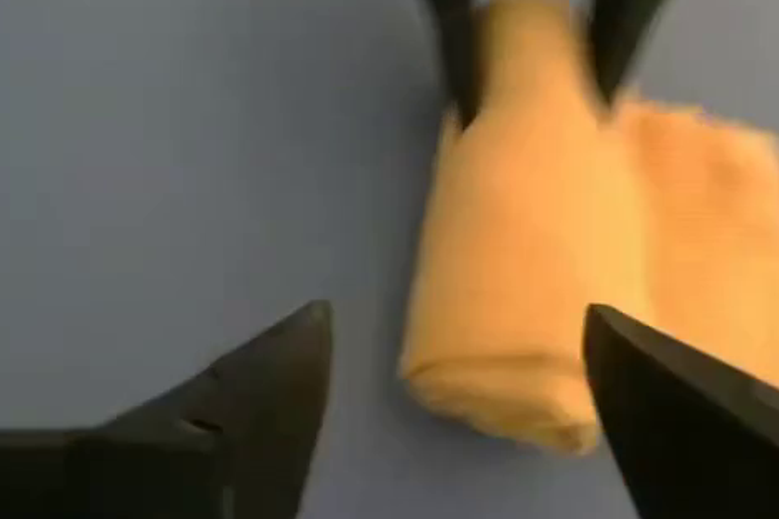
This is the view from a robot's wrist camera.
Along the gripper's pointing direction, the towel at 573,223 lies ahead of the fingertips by 0.04 metres.
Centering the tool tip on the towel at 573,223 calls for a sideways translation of 0.03 metres right.
